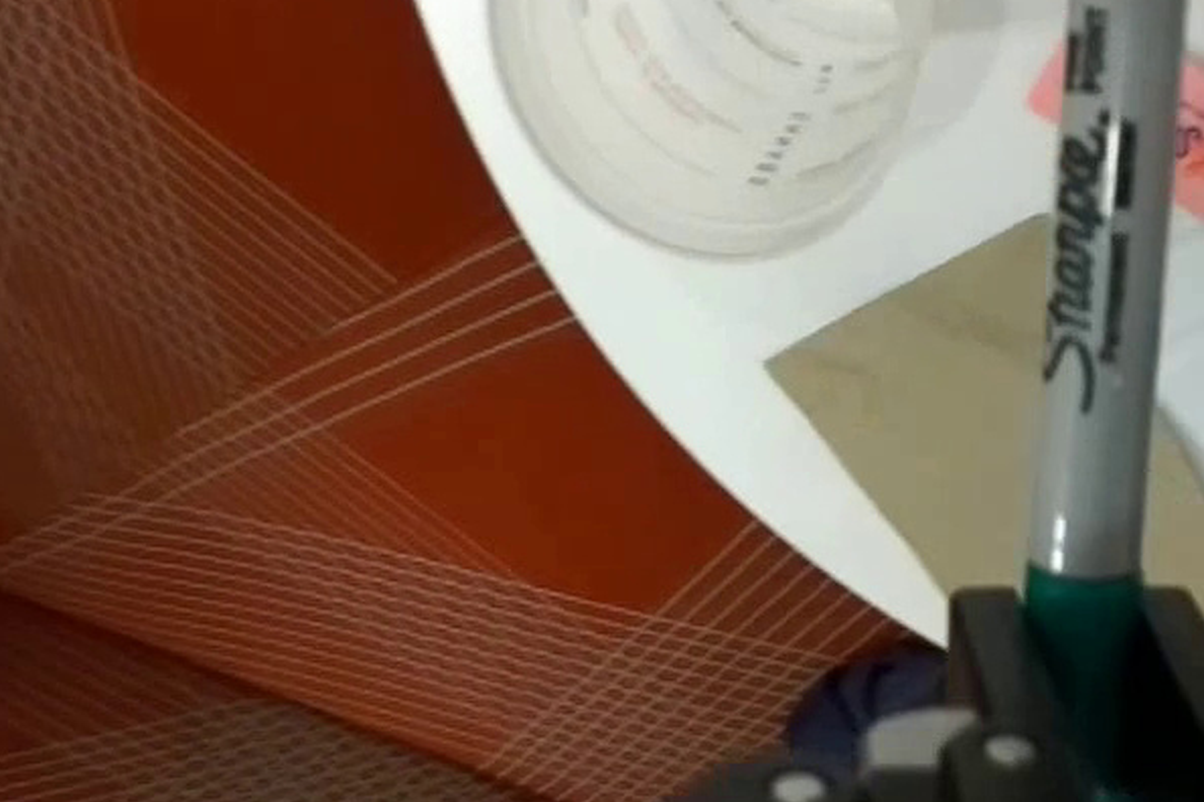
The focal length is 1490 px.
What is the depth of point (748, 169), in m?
0.349
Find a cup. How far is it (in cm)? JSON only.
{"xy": [704, 57], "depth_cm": 36.8}
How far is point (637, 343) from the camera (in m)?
0.490
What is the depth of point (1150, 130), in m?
0.152
